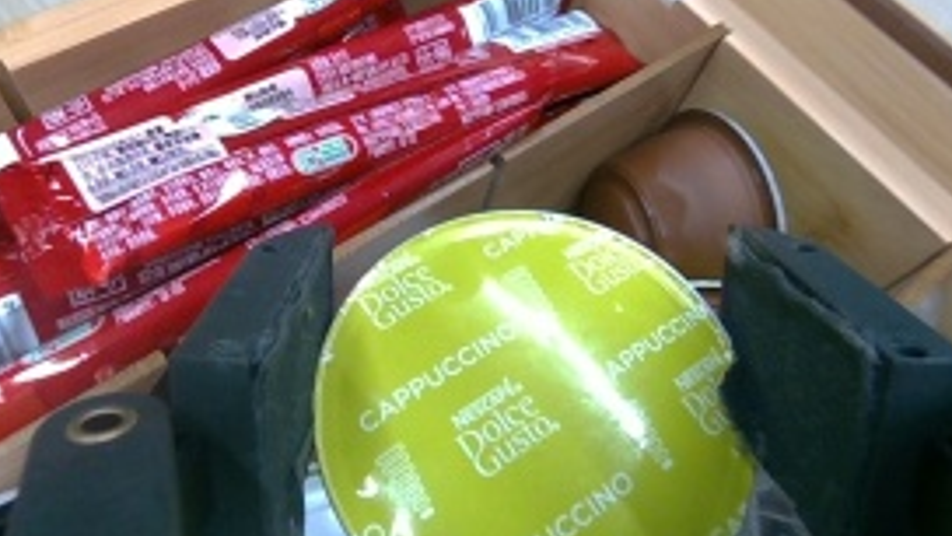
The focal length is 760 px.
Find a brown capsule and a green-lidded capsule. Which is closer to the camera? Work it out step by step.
Brown capsule: at (684, 190), depth: about 17.6 cm
Green-lidded capsule: at (533, 425), depth: about 7.7 cm
Depths: 7.7 < 17.6
Closer to the camera: green-lidded capsule
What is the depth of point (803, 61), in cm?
17.8
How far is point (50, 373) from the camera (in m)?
0.119
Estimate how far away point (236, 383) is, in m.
0.063
